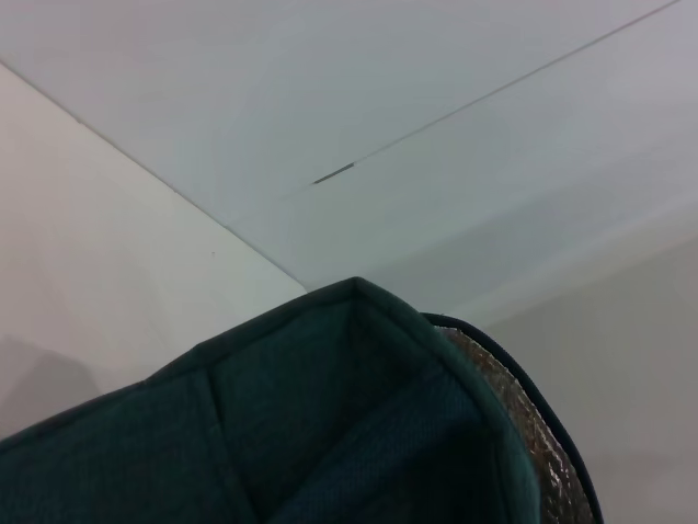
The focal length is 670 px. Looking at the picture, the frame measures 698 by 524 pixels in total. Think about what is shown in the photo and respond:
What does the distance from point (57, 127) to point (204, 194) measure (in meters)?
0.18

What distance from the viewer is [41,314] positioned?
329 mm

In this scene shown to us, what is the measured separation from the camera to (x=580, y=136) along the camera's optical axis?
2.544 ft

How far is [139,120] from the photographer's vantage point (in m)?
0.47

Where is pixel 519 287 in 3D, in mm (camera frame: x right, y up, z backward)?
(340, -51, -1337)

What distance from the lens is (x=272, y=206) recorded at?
66.0 cm

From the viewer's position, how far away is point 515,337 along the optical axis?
1520 millimetres

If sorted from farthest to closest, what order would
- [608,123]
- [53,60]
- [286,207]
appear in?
[608,123]
[286,207]
[53,60]

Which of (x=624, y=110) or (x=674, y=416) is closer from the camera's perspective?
(x=624, y=110)

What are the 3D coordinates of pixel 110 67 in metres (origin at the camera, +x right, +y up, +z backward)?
(-0.149, 0.121, -0.419)

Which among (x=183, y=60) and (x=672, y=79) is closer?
(x=183, y=60)

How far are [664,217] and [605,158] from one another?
1.478ft

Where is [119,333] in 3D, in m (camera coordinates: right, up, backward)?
(-0.134, -0.042, -0.392)

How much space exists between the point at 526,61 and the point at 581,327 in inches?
40.27

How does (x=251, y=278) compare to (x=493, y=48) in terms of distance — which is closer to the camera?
(x=493, y=48)

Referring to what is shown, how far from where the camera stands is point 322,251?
0.81 metres

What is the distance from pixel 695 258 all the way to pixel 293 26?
4.283 ft

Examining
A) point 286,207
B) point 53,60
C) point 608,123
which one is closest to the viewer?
point 53,60

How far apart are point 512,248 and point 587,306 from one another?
51.9cm

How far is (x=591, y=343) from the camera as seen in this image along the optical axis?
1479 mm

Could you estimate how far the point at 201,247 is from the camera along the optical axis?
1.910ft

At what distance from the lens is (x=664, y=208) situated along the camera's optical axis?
3.891 feet

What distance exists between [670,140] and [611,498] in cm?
83.1
